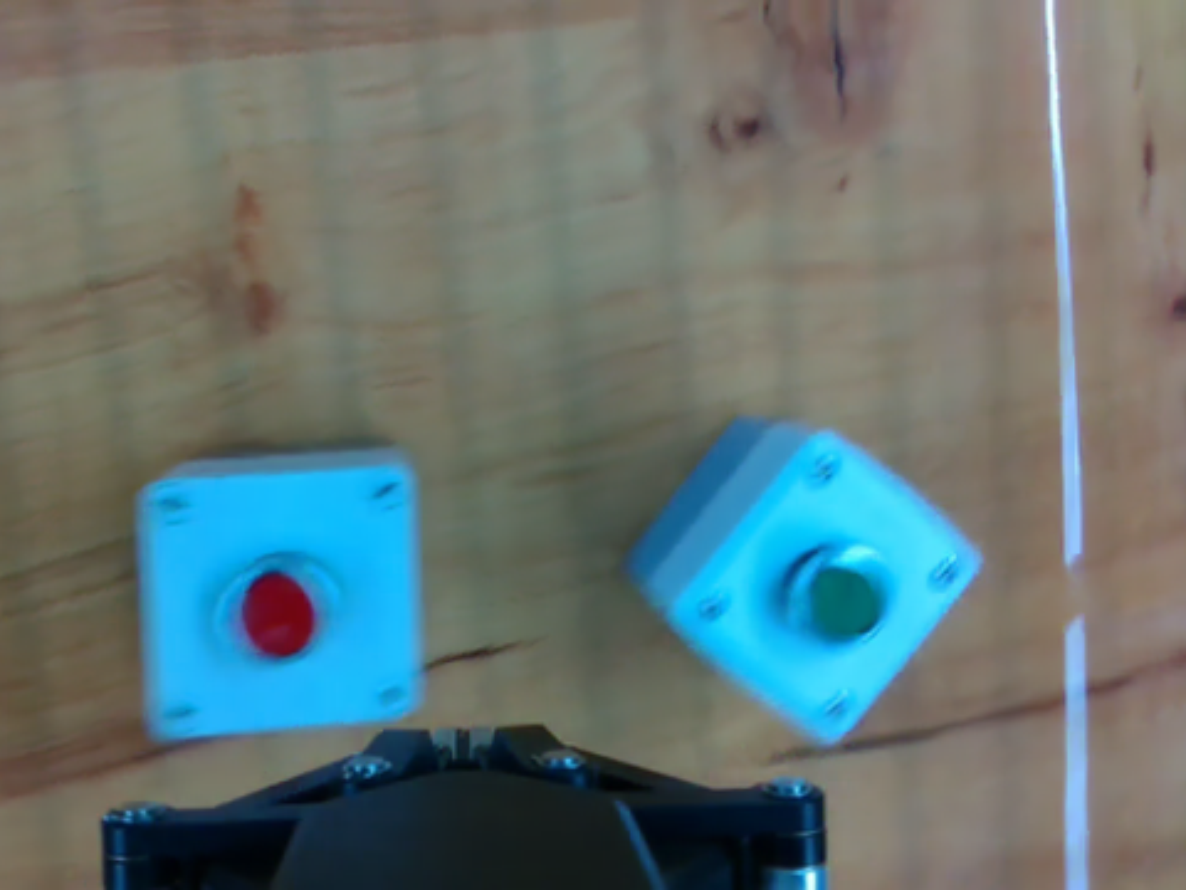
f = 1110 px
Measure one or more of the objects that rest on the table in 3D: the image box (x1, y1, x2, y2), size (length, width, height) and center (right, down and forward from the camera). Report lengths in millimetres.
1. white box with green button: [628, 418, 981, 744], [79, 75, 87], [64, 40, 385] mm

